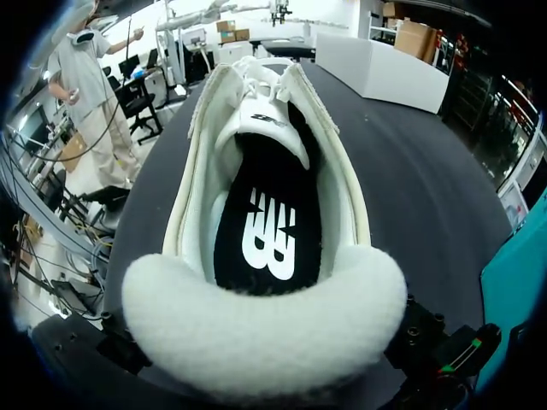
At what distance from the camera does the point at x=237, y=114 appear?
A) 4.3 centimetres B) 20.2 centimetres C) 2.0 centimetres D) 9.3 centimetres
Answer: D)
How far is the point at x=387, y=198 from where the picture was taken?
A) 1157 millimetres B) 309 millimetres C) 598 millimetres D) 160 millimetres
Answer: D)
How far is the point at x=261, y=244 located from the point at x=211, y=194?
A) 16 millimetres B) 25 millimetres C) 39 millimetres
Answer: C)
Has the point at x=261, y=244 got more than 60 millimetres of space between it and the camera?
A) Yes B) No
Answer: A)
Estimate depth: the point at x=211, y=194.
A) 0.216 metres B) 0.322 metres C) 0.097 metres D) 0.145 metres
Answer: C)
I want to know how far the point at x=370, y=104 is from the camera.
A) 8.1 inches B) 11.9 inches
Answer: B)
